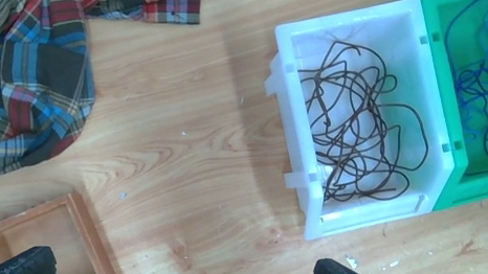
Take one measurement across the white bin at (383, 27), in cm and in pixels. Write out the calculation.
Physical size ~ 18.4 cm
Edges: (336, 13), (380, 222)
Size in pixels = sqrt((380 - 336)**2 + (222 - 13)**2) = 214 px
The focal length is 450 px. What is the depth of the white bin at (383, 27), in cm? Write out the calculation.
Depth = focal length * physical size / size in pixels = 450 * 18.4 / 214 = 38.7 cm
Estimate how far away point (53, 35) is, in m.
0.407
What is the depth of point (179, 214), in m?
0.437
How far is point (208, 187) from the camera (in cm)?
43.8
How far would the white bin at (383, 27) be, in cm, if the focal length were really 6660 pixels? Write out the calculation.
Depth = focal length * physical size / size in pixels = 6660 * 18.4 / 214 = 572.6 cm
